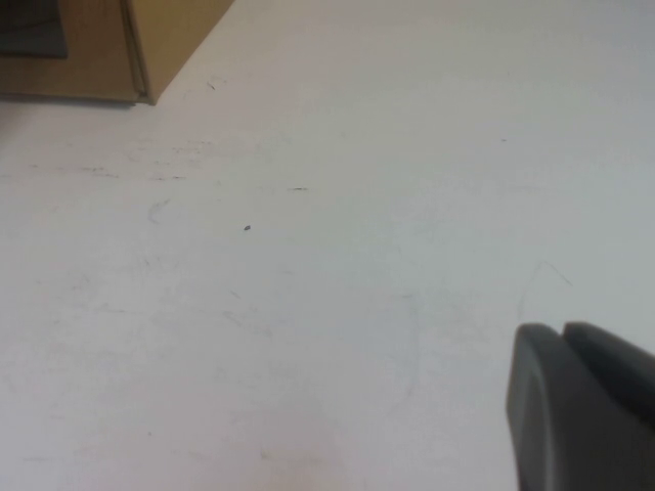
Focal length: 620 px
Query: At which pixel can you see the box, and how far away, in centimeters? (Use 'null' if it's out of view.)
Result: <155, 42>, 44.5 cm
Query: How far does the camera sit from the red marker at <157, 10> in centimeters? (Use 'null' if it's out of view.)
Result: null
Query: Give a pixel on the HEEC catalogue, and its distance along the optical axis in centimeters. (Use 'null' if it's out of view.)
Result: null
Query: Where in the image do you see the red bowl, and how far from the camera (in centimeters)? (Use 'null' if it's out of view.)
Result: null
